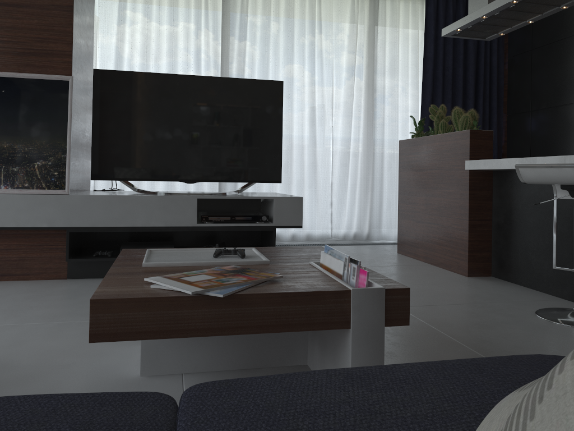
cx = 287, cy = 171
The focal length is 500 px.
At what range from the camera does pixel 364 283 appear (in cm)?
135

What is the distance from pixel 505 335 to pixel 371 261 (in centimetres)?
177

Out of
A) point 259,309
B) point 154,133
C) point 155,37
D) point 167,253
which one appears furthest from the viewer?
point 155,37

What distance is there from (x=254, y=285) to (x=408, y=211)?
2948 millimetres

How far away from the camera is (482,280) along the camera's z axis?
3.12 metres

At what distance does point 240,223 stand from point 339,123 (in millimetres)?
2139

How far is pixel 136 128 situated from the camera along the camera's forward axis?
125 inches

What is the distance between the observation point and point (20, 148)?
113 inches

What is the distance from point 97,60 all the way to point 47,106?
5.40 ft

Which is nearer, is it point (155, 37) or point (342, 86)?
point (155, 37)

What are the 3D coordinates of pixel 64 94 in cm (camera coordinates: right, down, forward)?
(-132, -46, 293)

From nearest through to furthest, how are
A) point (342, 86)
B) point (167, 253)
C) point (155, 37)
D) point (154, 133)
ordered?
point (167, 253)
point (154, 133)
point (155, 37)
point (342, 86)

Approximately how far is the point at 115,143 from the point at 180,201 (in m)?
0.57

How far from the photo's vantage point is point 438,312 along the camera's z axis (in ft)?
7.70

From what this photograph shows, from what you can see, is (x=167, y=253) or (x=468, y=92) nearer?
(x=167, y=253)

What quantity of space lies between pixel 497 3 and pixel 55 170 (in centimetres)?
303

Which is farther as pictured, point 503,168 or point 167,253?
point 503,168

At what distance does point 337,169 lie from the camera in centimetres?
491

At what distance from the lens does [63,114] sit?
2922 mm

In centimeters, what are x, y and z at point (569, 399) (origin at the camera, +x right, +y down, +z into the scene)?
(10, 8, 17)

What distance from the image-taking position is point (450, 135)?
346cm

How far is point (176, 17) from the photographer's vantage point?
4.53 meters

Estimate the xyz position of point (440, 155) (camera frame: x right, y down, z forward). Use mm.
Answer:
(1112, -117, 3592)
